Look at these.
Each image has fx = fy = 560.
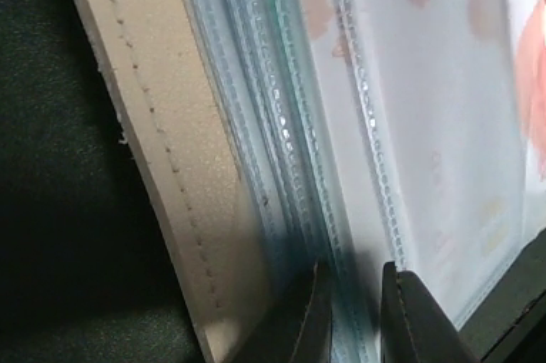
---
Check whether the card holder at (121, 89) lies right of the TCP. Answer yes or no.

No.

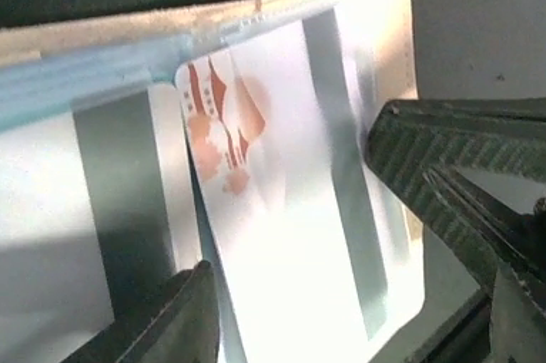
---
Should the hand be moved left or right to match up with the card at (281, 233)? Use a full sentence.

For alignment with the card at (281, 233), the direction of travel is left.

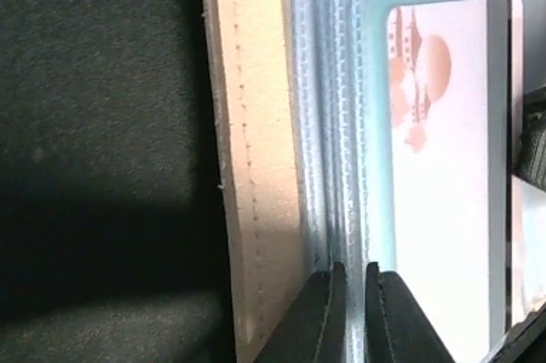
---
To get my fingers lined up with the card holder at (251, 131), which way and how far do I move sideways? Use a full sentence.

Measured left/right from the fingertips, the card holder at (251, 131) sits 1.6 cm to the left.

